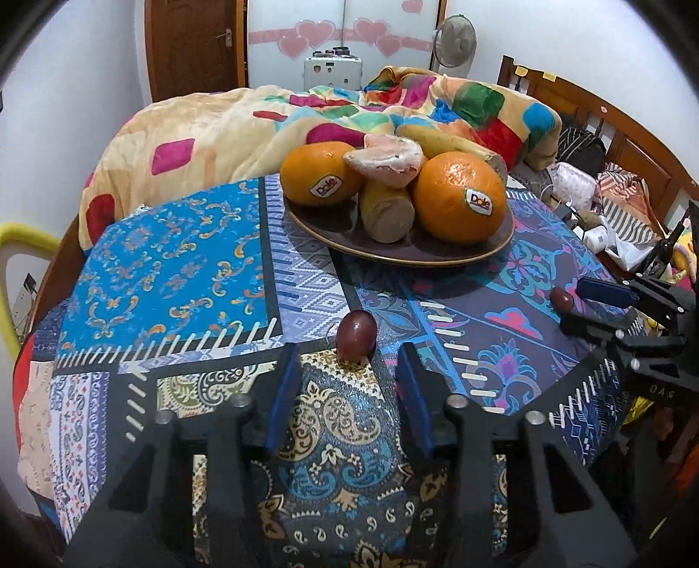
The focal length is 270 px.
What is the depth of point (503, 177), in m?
0.185
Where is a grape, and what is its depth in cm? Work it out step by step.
Location: (356, 335)
Edge pixels: (353, 364), (358, 309)
Apparent size = sqrt((358 - 353)^2 + (364 - 309)^2) = 55 px
Physical size ≈ 2.7 cm
Depth = focal length * physical size / apparent size = 270 * 2.7 / 55 = 13.3 cm
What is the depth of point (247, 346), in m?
0.133
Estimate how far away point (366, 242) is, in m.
0.178
